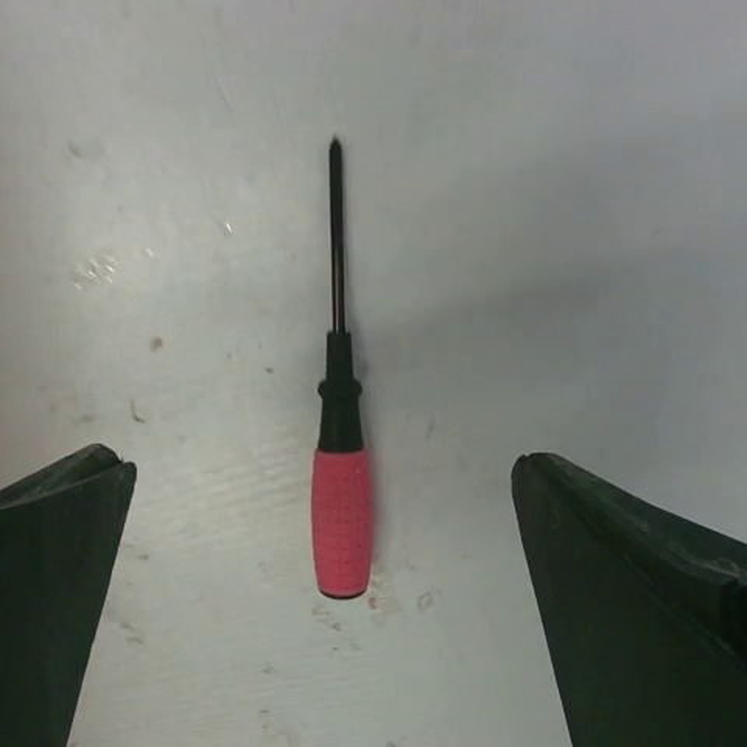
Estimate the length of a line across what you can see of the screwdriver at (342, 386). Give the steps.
Actual size ≈ 15.2 cm
Edge pixels: (342, 162), (342, 598)
Size in the image = 598 - 162 = 436 px
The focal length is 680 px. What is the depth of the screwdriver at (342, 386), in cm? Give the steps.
Distance = focal length * actual size / size in the image = 680 * 15.2 / 436 = 23.7 cm
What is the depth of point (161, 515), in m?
0.261
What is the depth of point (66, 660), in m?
0.115
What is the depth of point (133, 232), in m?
0.238
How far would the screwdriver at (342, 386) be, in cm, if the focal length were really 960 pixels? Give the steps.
Distance = focal length * actual size / size in the image = 960 * 15.2 / 436 = 33.5 cm
